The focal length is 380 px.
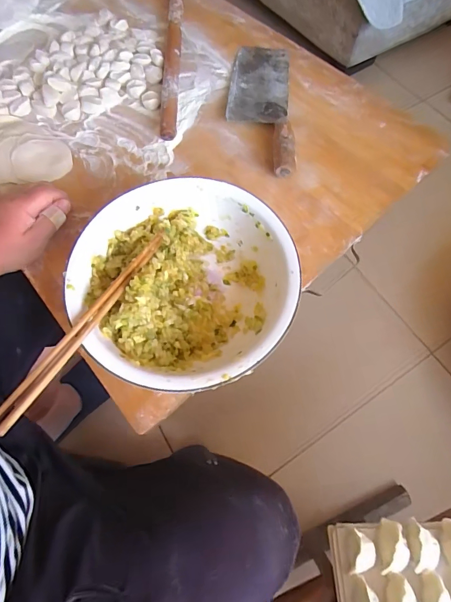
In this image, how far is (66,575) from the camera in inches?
15.20

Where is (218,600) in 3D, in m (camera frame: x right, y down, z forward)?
(-0.007, 0.264, 0.387)

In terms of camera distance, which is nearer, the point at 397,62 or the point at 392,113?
the point at 392,113

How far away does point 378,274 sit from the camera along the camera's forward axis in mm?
889

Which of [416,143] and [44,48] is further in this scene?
[44,48]

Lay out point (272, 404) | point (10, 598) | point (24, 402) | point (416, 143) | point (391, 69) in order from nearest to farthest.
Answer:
point (24, 402)
point (10, 598)
point (416, 143)
point (272, 404)
point (391, 69)

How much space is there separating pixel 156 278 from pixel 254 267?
0.11 m

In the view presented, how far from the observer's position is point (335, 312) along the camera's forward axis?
3.082 feet

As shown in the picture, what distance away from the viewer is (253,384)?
100.4 centimetres

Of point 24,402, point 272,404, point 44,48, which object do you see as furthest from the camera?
point 272,404

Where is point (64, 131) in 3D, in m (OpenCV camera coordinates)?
(-0.240, -0.252, 0.535)

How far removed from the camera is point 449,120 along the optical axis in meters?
1.12

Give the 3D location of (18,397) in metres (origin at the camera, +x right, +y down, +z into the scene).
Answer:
(-0.167, 0.075, 0.318)

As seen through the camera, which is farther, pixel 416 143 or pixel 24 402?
pixel 416 143

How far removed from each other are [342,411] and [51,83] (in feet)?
2.90

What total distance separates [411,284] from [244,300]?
2.077 feet

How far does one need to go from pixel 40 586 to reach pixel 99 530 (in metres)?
0.06

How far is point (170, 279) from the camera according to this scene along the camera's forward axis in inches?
16.54

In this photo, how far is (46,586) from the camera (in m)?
0.38

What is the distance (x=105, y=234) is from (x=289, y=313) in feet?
0.69

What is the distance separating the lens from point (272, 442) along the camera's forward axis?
97.8 centimetres

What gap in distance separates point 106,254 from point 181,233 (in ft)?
0.28

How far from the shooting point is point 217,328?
0.42 meters
